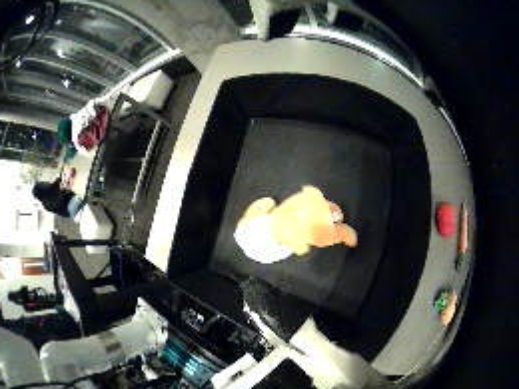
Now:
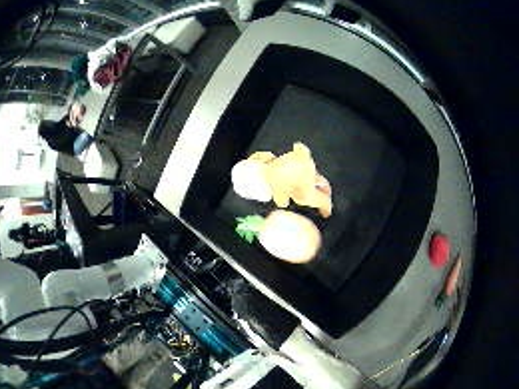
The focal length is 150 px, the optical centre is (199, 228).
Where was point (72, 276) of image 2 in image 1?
[70, 347]
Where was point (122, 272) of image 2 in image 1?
[121, 341]
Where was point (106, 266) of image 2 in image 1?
[104, 335]
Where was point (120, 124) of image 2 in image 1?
[110, 185]
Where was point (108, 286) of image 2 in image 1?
[107, 357]
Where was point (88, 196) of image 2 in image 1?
[85, 259]
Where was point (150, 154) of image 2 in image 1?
[141, 211]
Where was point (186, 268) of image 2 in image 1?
[189, 329]
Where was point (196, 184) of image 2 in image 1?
[179, 243]
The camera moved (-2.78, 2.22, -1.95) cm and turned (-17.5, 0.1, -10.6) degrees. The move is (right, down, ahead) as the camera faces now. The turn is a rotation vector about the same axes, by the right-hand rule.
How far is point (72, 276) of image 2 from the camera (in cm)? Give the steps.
In image 1: (70, 347)
Lens distortion: too large to triangulate
Depth by eye ≈ 27.0 cm
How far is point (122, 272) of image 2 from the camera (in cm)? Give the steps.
In image 1: (121, 341)
Lens distortion: too large to triangulate
Depth by eye ≈ 37.9 cm
